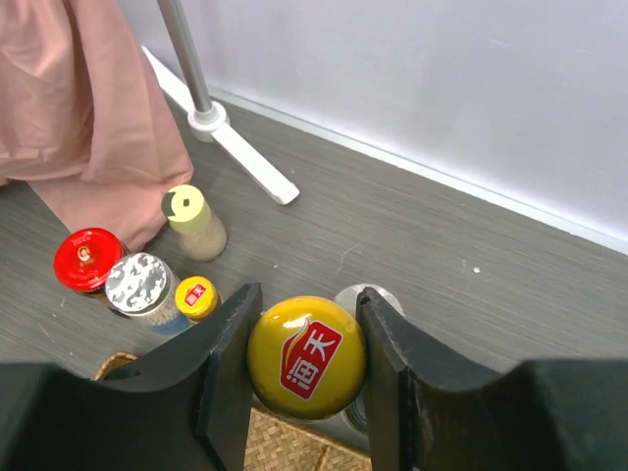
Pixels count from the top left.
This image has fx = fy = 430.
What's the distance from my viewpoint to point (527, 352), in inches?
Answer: 20.1 in
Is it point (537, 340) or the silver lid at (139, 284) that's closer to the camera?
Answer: the silver lid at (139, 284)
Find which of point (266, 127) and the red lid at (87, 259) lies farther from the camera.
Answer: point (266, 127)
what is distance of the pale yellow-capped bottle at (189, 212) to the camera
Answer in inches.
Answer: 18.4 in
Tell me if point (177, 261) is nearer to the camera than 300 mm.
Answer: no
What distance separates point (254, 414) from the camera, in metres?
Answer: 0.480 m
